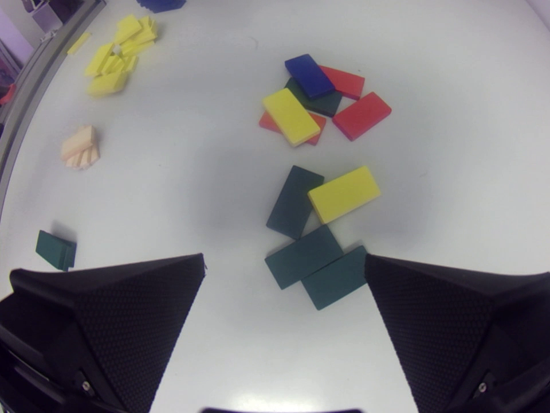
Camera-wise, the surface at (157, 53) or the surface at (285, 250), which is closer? The surface at (285, 250) is in front.
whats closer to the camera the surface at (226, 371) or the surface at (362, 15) The surface at (226, 371) is closest.
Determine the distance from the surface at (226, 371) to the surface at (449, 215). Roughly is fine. I get 18 centimeters.
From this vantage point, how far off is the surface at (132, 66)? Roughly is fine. The camera is 21 centimeters from the surface at (132, 66).
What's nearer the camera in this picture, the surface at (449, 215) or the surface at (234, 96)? The closer one is the surface at (449, 215).
